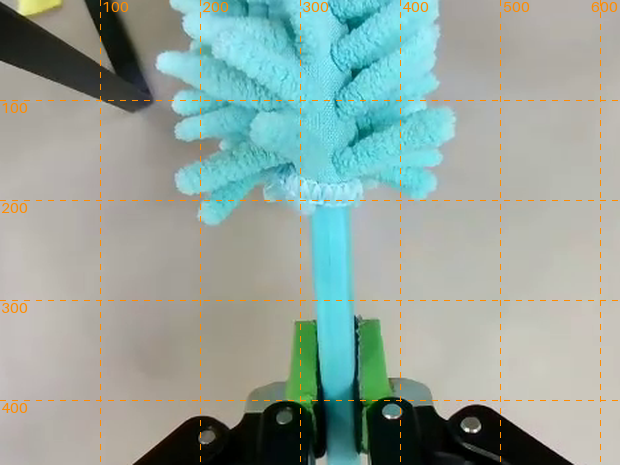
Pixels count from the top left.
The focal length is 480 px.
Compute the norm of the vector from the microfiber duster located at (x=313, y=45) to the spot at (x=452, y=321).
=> Approximately 0.188 metres.
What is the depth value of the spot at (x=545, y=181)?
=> Looks like 0.241 metres.
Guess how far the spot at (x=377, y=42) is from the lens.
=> Its depth is about 0.100 metres.
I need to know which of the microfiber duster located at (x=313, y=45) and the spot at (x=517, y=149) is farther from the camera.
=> The spot at (x=517, y=149) is farther.
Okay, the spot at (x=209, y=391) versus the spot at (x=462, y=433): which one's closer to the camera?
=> The spot at (x=462, y=433) is closest.
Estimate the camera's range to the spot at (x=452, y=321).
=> Maybe 0.246 metres.
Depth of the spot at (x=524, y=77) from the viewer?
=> 0.230 metres, roughly.
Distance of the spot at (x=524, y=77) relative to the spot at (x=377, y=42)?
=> Roughly 0.168 metres.
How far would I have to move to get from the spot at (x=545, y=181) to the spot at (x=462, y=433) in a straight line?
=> Around 0.188 metres.
